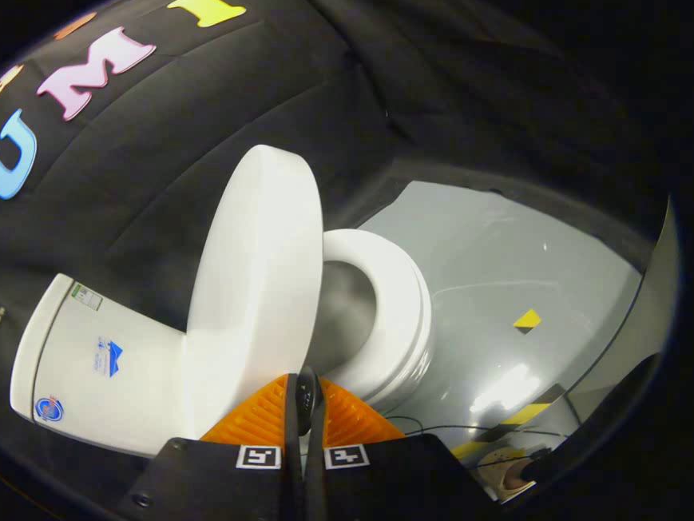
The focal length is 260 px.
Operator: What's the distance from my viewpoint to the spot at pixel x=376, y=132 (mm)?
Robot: I'd say 842 millimetres.
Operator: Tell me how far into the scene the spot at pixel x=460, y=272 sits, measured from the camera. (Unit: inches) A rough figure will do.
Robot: Maybe 25 inches.
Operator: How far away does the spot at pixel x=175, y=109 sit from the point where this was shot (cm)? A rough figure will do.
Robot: The camera is 47 centimetres from the spot at pixel x=175, y=109.
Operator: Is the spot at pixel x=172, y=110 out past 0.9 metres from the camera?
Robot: no
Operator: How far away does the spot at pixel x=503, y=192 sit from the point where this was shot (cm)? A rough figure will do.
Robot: That's 74 centimetres.
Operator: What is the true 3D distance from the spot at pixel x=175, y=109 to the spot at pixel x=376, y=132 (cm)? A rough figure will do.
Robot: Just about 67 centimetres.
